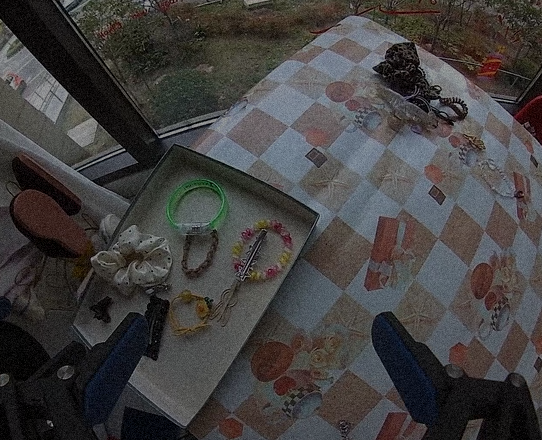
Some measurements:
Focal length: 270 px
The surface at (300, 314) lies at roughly 288mm from the camera.
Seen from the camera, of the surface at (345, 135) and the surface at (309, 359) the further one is the surface at (345, 135).
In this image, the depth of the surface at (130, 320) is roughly 94mm.
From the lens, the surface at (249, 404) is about 257mm away.
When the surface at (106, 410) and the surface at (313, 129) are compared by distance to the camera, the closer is the surface at (106, 410).
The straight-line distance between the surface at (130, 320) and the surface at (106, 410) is 41mm.
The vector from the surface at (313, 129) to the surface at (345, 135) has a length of 46mm.
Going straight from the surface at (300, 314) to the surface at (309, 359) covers 54mm.
